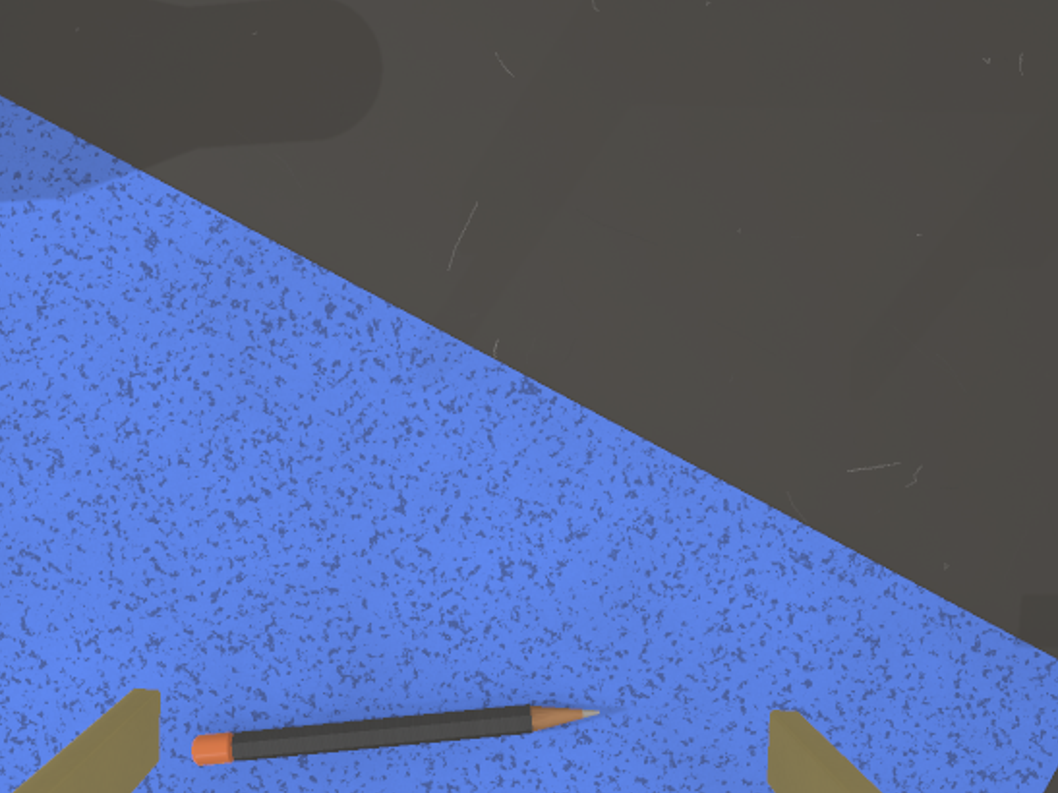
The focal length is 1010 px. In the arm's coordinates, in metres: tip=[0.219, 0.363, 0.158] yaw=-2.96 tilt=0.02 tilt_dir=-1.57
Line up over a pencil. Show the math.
Pencil: at (380, 734)
Going straight down, the gripper lands at: (464, 615)
Error right in the picture ≈ -0.019 m
Error up in the picture ≈ -0.027 m
Picture right, in the arm's axes = (cos(yaw), sin(yaw)) = (cos(-2.96), sin(-2.96)) = (-0.984, -0.181)
Picture up, in the arm's axes = (-sin(yaw), cos(yaw)) = (0.181, -0.984)
Move = error right × picture right + error up × picture up = -0.019 × (-0.984, -0.181) + (-0.027) × (0.181, -0.984) = (0.014, 0.030) m
Target = tip + move = (0.219, 0.363) + (0.014, 0.030) = (0.233, 0.393) m
Distance to move = √(0.014² + 0.030²) = 0.033 m
Lined up before the move (within 0.02 m)? 0.033 ≥ 0.02, so no
